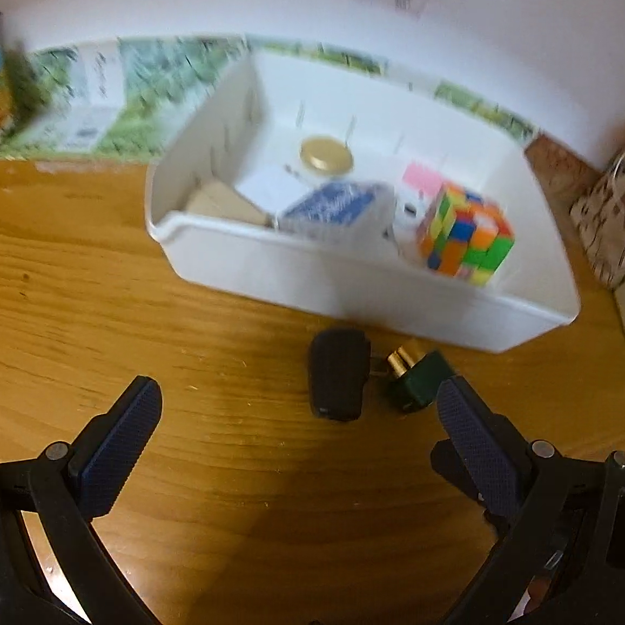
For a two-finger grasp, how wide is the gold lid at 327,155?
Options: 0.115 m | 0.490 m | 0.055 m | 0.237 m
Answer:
0.055 m
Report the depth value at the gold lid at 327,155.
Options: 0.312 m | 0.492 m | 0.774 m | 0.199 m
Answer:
0.312 m
